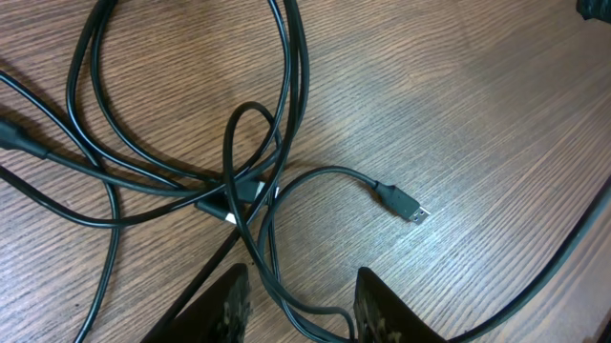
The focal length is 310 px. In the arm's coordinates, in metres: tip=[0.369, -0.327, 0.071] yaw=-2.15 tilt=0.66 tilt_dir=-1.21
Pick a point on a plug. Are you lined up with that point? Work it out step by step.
Plug: at (395, 199)
Where the gripper would land if it went straight down: (247, 245)
Offset right in the image ≈ 0.101 m
Offset up in the image ≈ 0.022 m
Image right, in the arm's axes = (cos(yaw), sin(yaw)) = (cos(-2.15), sin(-2.15)) = (-0.547, -0.837)
Image up, in the arm's axes = (-sin(yaw), cos(yaw)) = (0.837, -0.547)
Move = offset right × image right + offset up × image up = 0.101 × (-0.547, -0.837) + 0.022 × (0.837, -0.547) = (-0.037, -0.097) m
Goal = tip + move = (0.369, -0.327) + (-0.037, -0.097) = (0.332, -0.424) m
Distance to move = √((-0.037)² + (-0.097)²) = 0.104 m
Lined up (within 0.02 m)? 0.104 ≥ 0.02, so no
